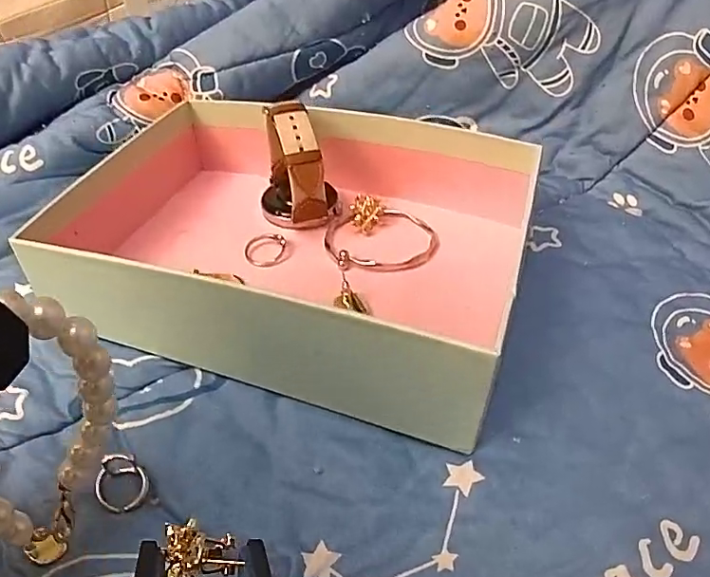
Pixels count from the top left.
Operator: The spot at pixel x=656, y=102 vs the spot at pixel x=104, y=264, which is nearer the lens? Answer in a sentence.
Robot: I'd say the spot at pixel x=104, y=264.
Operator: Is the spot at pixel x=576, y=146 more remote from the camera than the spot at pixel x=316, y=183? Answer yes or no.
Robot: yes
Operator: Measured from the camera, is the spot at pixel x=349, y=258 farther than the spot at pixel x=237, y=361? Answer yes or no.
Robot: yes
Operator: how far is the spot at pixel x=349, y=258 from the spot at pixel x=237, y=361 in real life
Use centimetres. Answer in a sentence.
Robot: I get 8.5 cm.
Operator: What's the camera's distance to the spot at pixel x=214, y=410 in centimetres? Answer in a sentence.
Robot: Its depth is about 20.9 cm.
